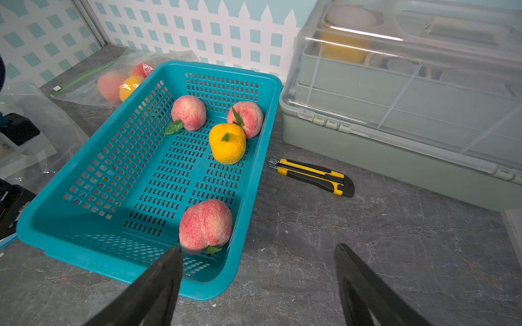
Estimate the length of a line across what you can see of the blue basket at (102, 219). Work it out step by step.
True span: about 37.7 cm
Edges: (119, 280), (173, 61)
Span in the image = sqrt((173 - 119)^2 + (280 - 61)^2) = 226 px
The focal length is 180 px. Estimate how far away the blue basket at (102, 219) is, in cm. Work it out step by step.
Depth = focal length * true span / span in the image = 180 * 37.7 / 226 = 30.0 cm
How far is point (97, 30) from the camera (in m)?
0.65
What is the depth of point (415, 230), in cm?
30.9
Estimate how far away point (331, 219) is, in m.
0.32
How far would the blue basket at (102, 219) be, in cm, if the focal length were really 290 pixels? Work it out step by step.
Depth = focal length * true span / span in the image = 290 * 37.7 / 226 = 48.4 cm
